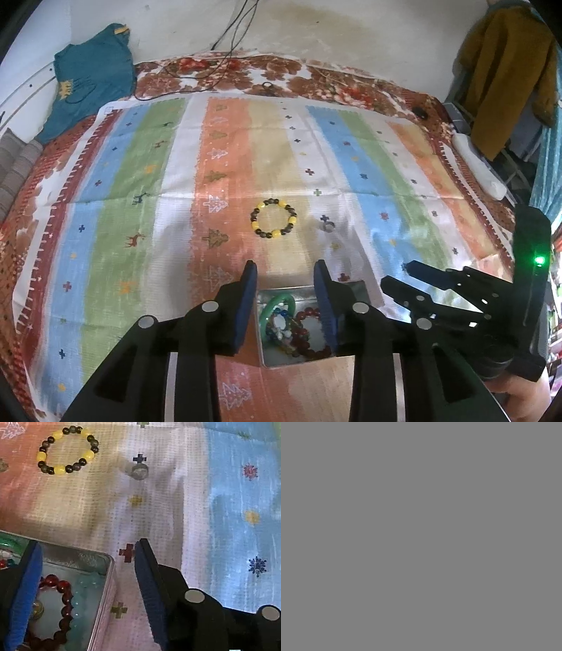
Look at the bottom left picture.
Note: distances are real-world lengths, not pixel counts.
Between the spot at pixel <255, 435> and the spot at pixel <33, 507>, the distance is 31.0 centimetres.
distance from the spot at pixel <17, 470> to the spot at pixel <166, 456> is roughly 18.8 centimetres
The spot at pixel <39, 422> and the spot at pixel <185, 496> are 22.8 centimetres apart.
